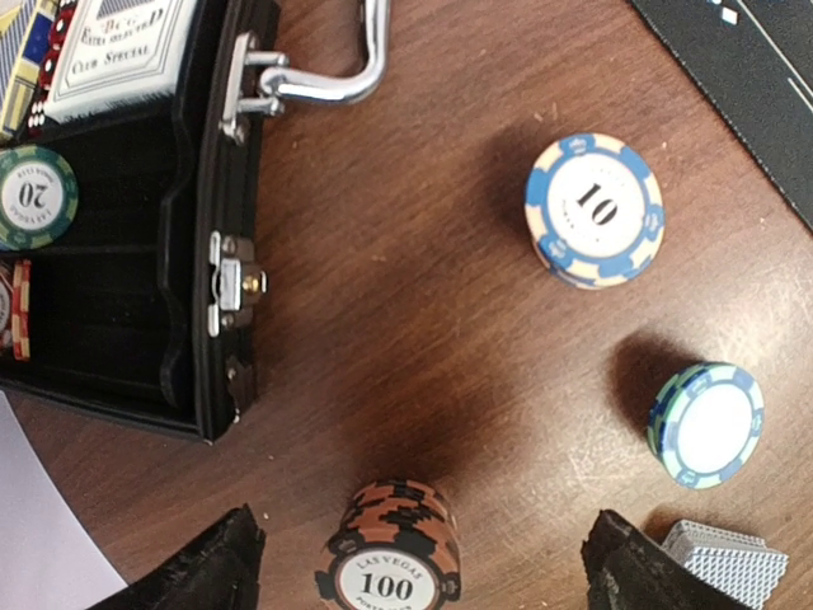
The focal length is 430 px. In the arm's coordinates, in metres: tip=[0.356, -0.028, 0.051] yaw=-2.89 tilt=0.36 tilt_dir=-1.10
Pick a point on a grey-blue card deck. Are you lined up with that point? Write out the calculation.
Grey-blue card deck: at (724, 562)
Going straight down, the gripper lands at: (425, 525)
Offset right in the image ≈ 0.111 m
Offset up in the image ≈ -0.039 m
Image right, in the arm's axes = (cos(yaw), sin(yaw)) = (cos(-2.89), sin(-2.89)) = (-0.969, -0.249)
Image up, in the arm's axes = (-sin(yaw), cos(yaw)) = (0.249, -0.969)
Move = offset right * image right + offset up * image up = 0.111 * (-0.969, -0.249) + (-0.039) * (0.249, -0.969) = (-0.117, 0.010) m
Goal = tip + move = (0.356, -0.028) + (-0.117, 0.010) = (0.239, -0.018) m
Distance to move = sqrt((-0.117)^2 + 0.010^2) = 0.117 m
Lined up (within 0.02 m)? 0.117 >= 0.02, so no
